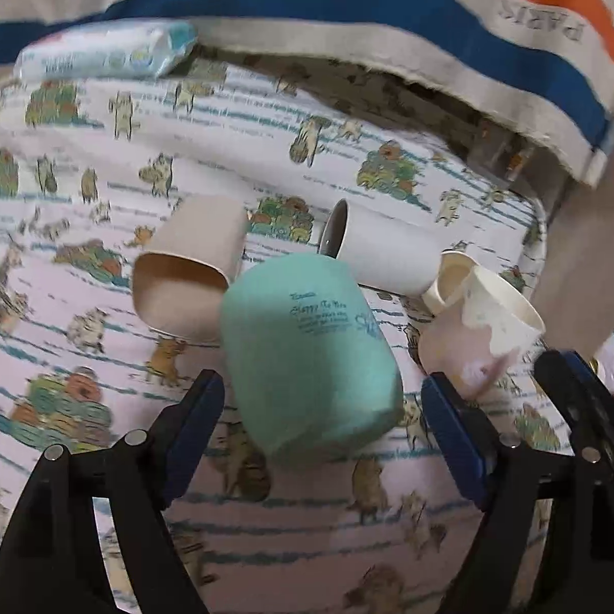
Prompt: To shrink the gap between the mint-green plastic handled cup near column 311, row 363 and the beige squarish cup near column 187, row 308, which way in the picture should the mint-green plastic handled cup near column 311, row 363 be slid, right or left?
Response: left

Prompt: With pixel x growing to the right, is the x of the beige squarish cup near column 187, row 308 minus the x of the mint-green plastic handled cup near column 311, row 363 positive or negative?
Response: negative

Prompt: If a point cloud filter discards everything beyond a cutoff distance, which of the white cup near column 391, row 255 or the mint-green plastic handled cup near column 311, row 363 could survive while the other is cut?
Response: the mint-green plastic handled cup

